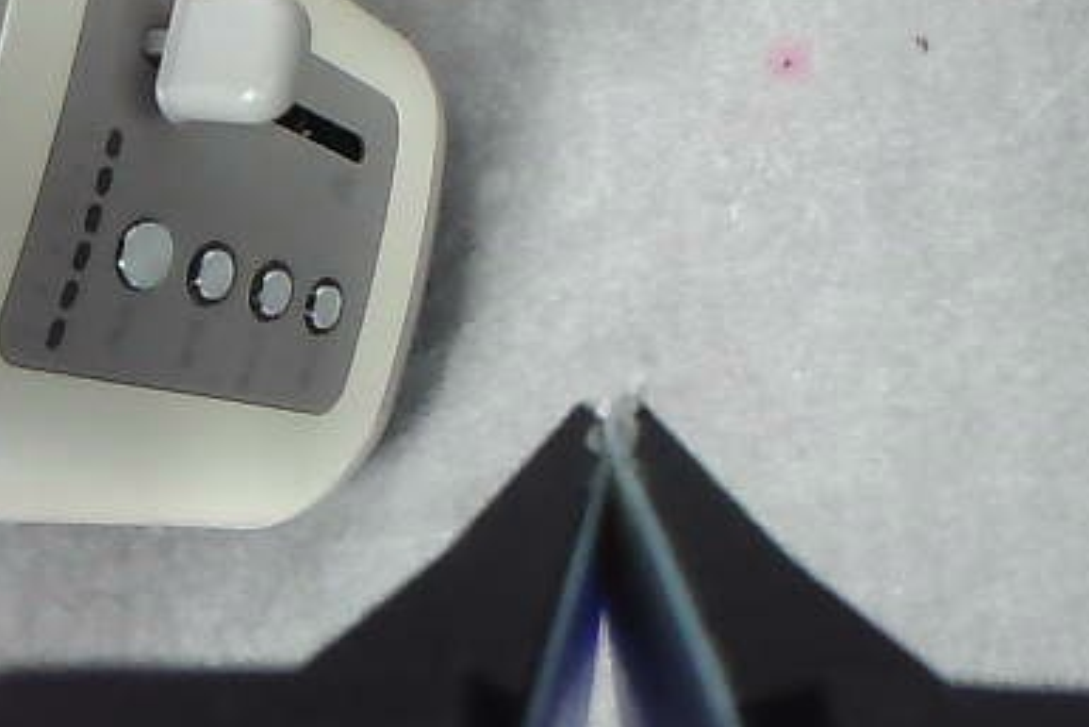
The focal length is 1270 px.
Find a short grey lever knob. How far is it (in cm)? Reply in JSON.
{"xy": [233, 49], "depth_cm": 23.6}
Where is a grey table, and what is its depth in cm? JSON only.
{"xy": [1064, 74], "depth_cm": 32.4}
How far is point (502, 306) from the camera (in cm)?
36.2
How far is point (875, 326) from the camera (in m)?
0.324
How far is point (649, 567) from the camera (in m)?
0.100
